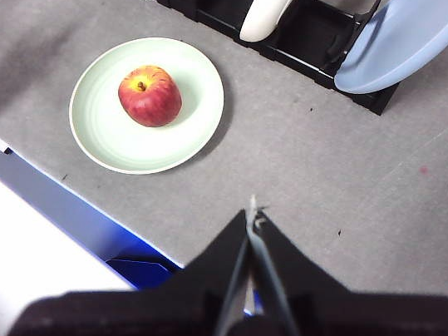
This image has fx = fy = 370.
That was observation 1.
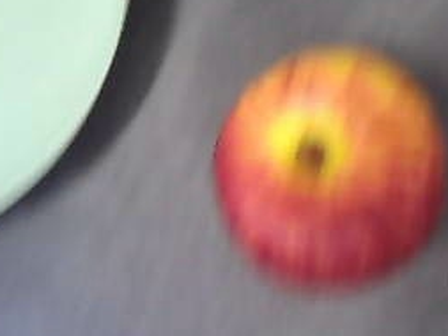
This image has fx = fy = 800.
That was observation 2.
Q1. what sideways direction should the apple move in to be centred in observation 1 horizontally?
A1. right

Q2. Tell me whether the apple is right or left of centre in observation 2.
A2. right

